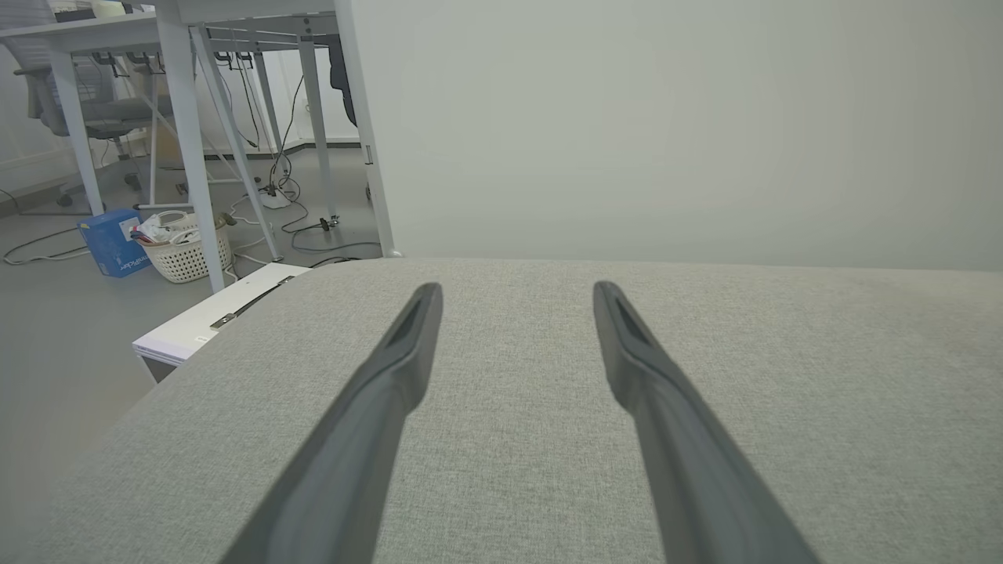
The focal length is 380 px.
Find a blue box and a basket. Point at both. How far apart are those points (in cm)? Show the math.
Blue box: pixel (109, 244), depth ≈ 129.9 cm
Basket: pixel (183, 247), depth ≈ 121.6 cm
Gap across the image ≈ 36.0 cm
Depth gap = 129.9 - 121.6 = 8.3 cm
Distance = sqrt(gap across the image^2 + depth gap^2) = sqrt(36.0^2 + 8.3^2) = 36.9 cm
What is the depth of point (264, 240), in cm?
151.6
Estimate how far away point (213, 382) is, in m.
0.323
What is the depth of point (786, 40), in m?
0.511
